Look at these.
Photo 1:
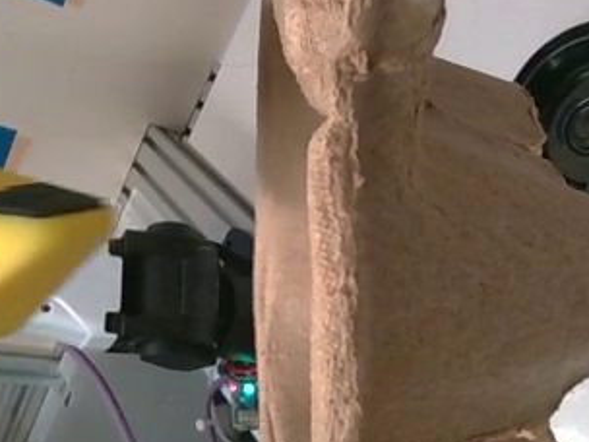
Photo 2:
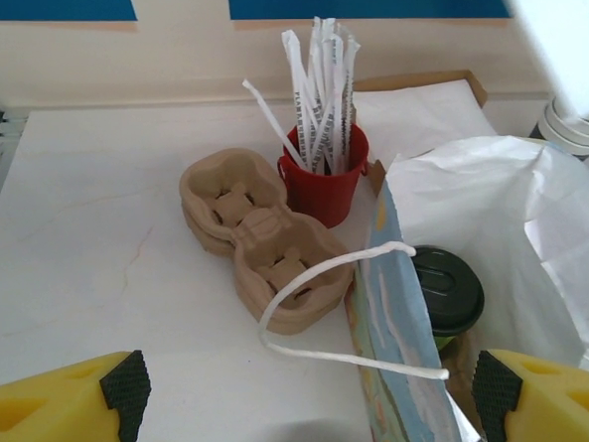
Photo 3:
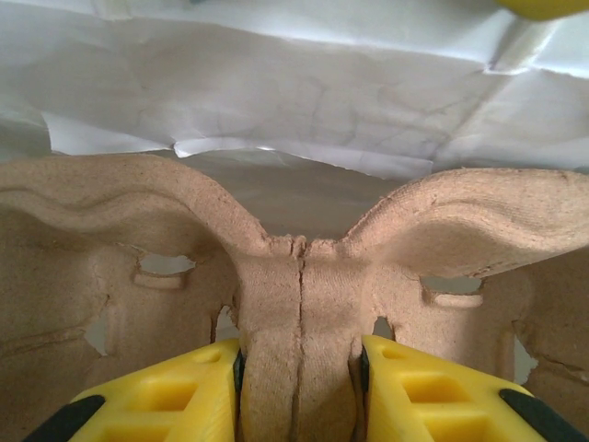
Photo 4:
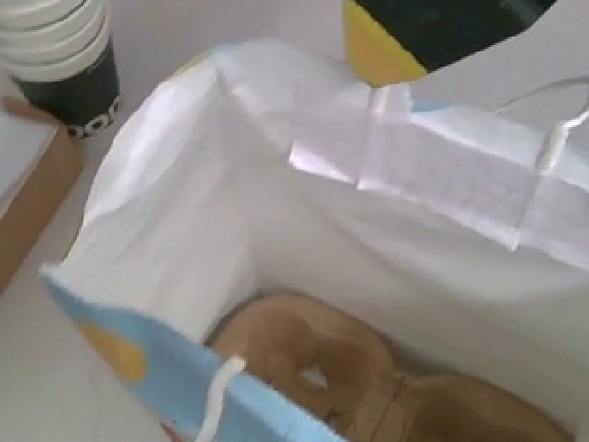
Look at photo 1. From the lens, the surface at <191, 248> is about 49 cm away.
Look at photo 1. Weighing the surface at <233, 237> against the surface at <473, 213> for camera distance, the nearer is the surface at <473, 213>.
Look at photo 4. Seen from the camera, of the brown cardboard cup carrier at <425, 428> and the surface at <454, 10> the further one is the brown cardboard cup carrier at <425, 428>.
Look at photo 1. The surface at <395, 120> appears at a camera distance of 7 cm.
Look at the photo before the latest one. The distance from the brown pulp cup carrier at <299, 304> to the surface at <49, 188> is 6 cm.
